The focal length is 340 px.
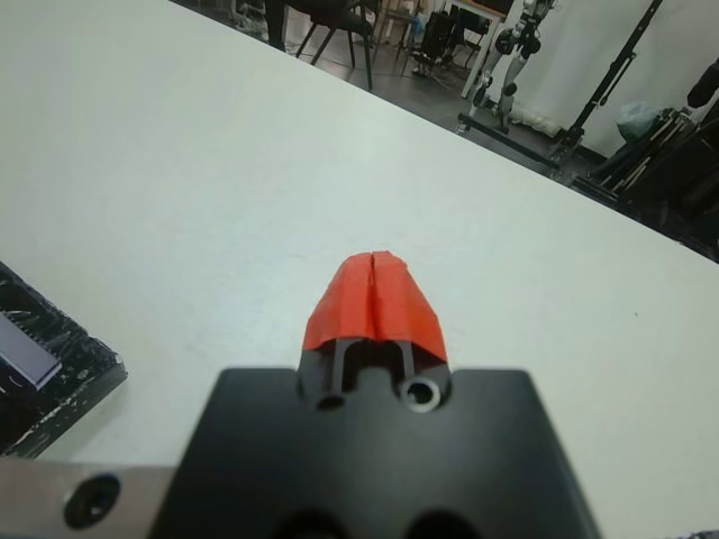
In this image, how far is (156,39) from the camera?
483 mm

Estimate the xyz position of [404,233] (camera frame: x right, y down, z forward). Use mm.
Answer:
(32, -54, 312)

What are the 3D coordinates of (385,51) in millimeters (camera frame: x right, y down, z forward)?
(179, -2713, 3782)

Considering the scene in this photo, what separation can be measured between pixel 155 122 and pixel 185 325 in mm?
254

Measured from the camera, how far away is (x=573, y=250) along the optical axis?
36.8 cm

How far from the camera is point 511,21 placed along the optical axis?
2745 millimetres

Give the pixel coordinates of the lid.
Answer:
(45,372)

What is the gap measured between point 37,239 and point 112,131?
15.1 cm

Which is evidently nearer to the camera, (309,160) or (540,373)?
(540,373)

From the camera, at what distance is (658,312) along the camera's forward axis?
1.084 ft

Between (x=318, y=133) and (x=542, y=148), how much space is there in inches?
118.14

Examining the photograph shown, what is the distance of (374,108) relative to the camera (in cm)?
51.2

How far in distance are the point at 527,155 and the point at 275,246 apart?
112.61 inches

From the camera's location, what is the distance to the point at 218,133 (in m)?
0.347

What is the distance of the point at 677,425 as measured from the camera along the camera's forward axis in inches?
9.36

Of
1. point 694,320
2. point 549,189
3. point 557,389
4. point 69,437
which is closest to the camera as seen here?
point 69,437

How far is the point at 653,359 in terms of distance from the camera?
27.9 cm

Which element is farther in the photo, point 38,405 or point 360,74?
point 360,74
